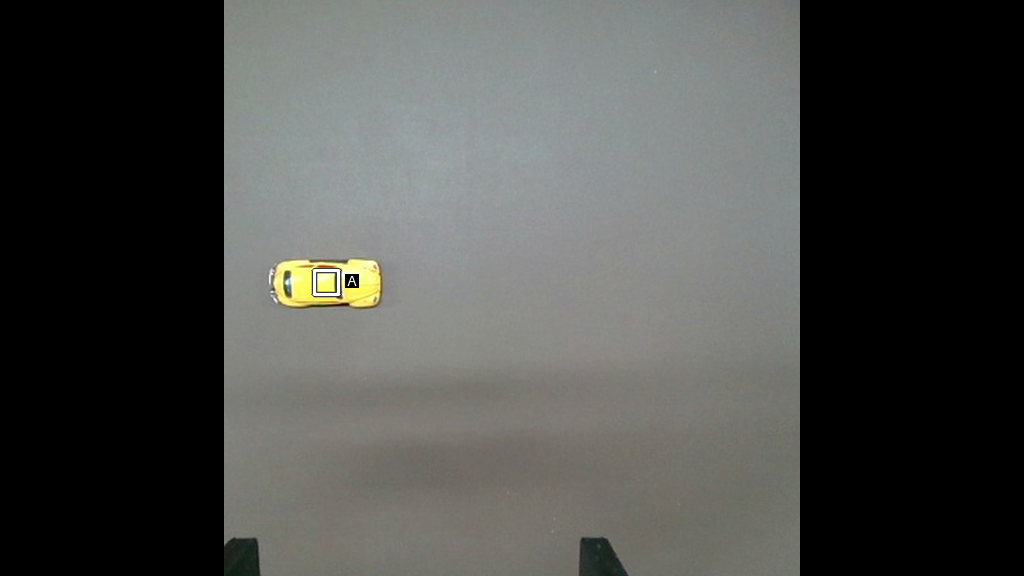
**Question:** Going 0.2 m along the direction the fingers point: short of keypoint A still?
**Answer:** Yes

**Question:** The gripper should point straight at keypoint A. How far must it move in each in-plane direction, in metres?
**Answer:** Left by 0.116 m and up by 0.090 m

